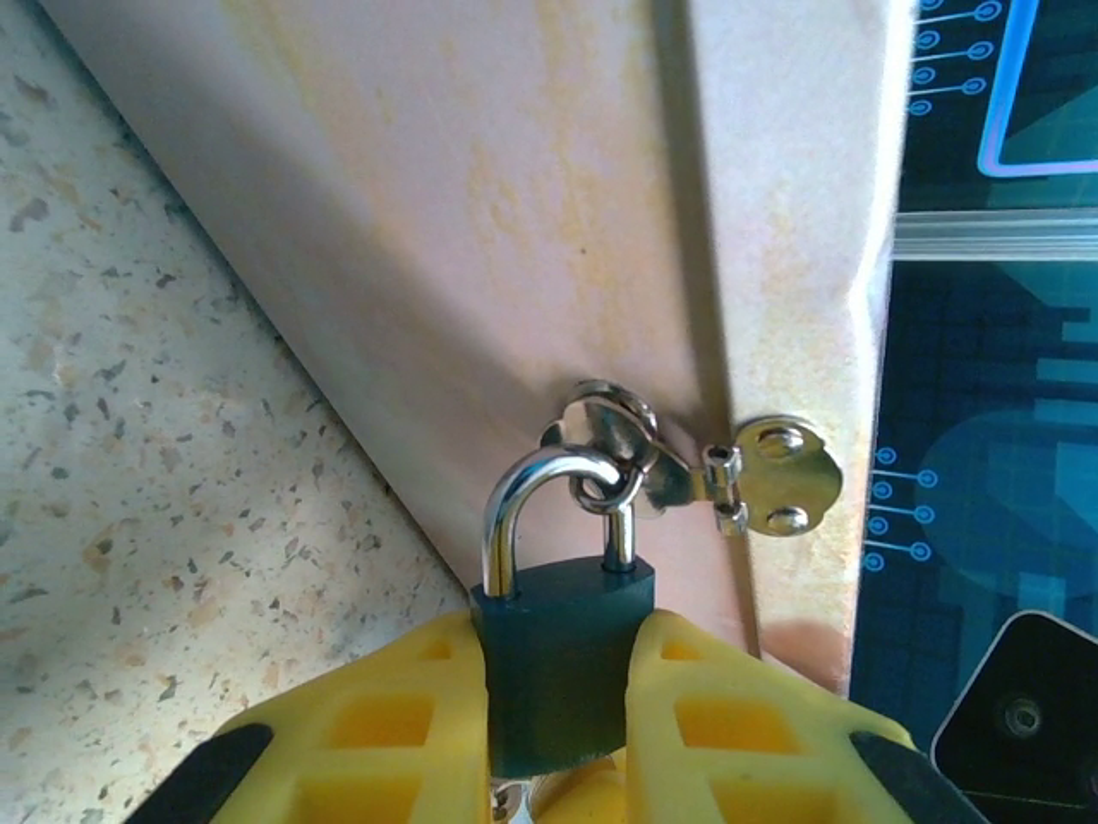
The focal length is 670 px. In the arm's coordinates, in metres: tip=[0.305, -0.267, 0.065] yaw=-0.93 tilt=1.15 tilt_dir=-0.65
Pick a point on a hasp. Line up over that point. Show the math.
Hasp: at (772, 474)
Spot straight below the gripper: (281, 580)
Error right in the picture ≈ 0.005 m
Error up in the picture ≈ 0.028 m
Picture right, in the arm's axes = (cos(yaw), sin(yaw)) = (cos(-0.93), sin(-0.93)) = (0.598, -0.802)
Picture up, in the arm's axes = (-sin(yaw), cos(yaw)) = (0.802, 0.598)
Move = error right × picture right + error up × picture up = 0.005 × (0.598, -0.802) + 0.028 × (0.802, 0.598) = (0.025, 0.013) m
Target = tip + move = (0.305, -0.267) + (0.025, 0.013) = (0.330, -0.254) m
Distance to move = √(0.025² + 0.013²) = 0.028 m
Lined up before the move (within 0.02 m)? 0.028 ≥ 0.02, so no
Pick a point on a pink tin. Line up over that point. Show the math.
Pink tin: at (515, 206)
Spot straight below the gripper: (281, 580)
Error right in the picture ≈ -0.011 m (measured in the arm's xy plane; from this camera angle, the point appears right of the landing spot)
Error up in the picture ≈ 0.059 m
Picture right, in the arm's axes = (cos(yaw), sin(yaw)) = (cos(-0.93), sin(-0.93)) = (0.598, -0.802)
Picture up, in the arm's axes = (-sin(yaw), cos(yaw)) = (0.802, 0.598)
Move = error right × picture right + error up × picture up = -0.011 × (0.598, -0.802) + 0.059 × (0.802, 0.598) = (0.041, 0.044) m
Target = tip + move = (0.305, -0.267) + (0.041, 0.044) = (0.346, -0.223) m
Distance to move = √(0.041² + 0.044²) = 0.060 m
Lined up before the move (within 0.02 m)? 0.060 ≥ 0.02, so no
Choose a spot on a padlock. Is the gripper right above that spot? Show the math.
Padlock: at (561, 689)
Spot straight below the gripper: (281, 580)
Error right in the picture ≈ -0.007 m (measured in the arm's xy plane; from this camera angle, the point appears right of the landing spot)
Error up in the picture ≈ 0.000 m
Picture right, in the arm's axes = (cos(yaw), sin(yaw)) = (cos(-0.93), sin(-0.93)) = (0.598, -0.802)
Picture up, in the arm's axes = (-sin(yaw), cos(yaw)) = (0.802, 0.598)
Move = error right × picture right + error up × picture up = -0.007 × (0.598, -0.802) + 0.000 × (0.802, 0.598) = (-0.004, 0.006) m
Target = tip + move = (0.305, -0.267) + (-0.004, 0.006) = (0.301, -0.261) m
Distance to move = √((-0.004)² + 0.006²) = 0.007 m
Lined up (within 0.02 m)? 0.007 < 0.02, so yes
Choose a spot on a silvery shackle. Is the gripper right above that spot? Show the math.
Silvery shackle: at (515, 508)
Spot straight below the gripper: (281, 580)
Error right in the picture ≈ -0.005 m (measured in the arm's xy plane; from this camera angle, the point appears right of the landing spot)
Error up in the picture ≈ 0.023 m
Picture right, in the arm's axes = (cos(yaw), sin(yaw)) = (cos(-0.93), sin(-0.93)) = (0.598, -0.802)
Picture up, in the arm's axes = (-sin(yaw), cos(yaw)) = (0.802, 0.598)
Move = error right × picture right + error up × picture up = -0.005 × (0.598, -0.802) + 0.023 × (0.802, 0.598) = (0.015, 0.018) m
Target = tip + move = (0.305, -0.267) + (0.015, 0.018) = (0.320, -0.249) m
Distance to move = √(0.015² + 0.018²) = 0.023 m
Lined up (within 0.02 m)? 0.023 ≥ 0.02, so no
